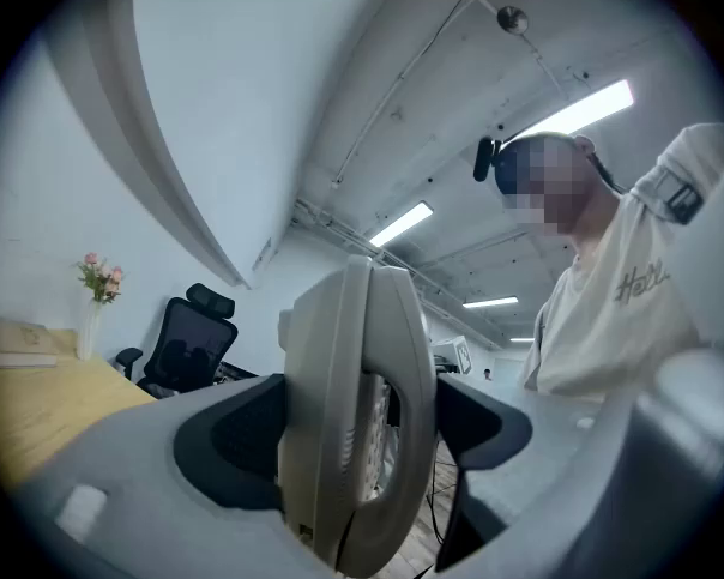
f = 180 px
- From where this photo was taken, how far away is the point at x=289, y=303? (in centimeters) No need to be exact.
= 321
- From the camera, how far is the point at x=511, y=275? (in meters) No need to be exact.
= 2.95
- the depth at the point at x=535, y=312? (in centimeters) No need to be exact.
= 375
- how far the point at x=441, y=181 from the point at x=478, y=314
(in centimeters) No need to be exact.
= 412
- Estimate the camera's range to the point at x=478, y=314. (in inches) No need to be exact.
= 182
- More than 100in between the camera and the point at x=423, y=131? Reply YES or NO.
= NO
